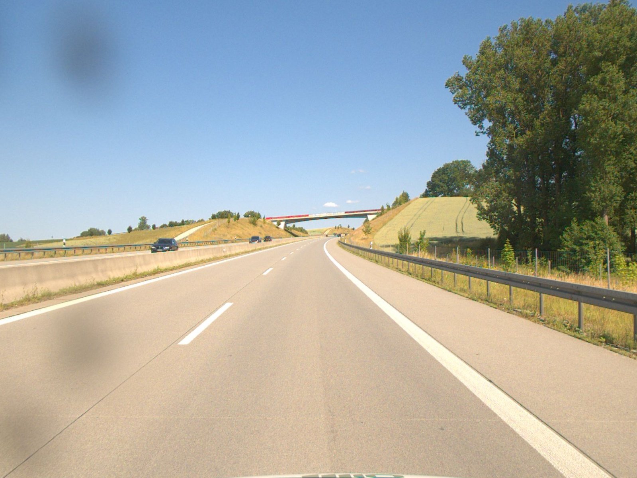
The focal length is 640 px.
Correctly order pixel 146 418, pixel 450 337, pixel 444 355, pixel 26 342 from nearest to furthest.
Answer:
pixel 146 418 → pixel 444 355 → pixel 26 342 → pixel 450 337

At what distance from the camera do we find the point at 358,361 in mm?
8209

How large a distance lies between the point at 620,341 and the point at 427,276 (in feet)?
54.1

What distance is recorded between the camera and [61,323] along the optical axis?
11.5m

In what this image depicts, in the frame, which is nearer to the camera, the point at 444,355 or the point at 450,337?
the point at 444,355

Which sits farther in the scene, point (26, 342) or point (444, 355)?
point (26, 342)

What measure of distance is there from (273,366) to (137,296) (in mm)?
9635

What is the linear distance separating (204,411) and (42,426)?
52.2 inches

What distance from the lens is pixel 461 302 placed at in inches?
625

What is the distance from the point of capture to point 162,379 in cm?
697

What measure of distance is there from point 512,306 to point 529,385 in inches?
313

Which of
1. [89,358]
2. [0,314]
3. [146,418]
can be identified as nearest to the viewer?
[146,418]

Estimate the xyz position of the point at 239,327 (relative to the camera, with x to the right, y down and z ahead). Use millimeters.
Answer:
(-1368, 1460, 11190)

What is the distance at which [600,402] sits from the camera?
6131 millimetres

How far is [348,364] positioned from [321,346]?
135 cm

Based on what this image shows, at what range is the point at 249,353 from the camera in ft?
28.6

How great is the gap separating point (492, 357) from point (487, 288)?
1095cm

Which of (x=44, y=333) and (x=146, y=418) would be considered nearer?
(x=146, y=418)

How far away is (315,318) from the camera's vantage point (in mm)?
12404

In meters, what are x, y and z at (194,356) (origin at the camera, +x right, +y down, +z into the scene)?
(-1.62, 1.46, 8.37)

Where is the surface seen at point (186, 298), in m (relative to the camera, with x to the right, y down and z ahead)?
(-3.33, 1.43, 16.23)

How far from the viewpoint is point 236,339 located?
9.82m

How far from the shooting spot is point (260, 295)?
17415 mm
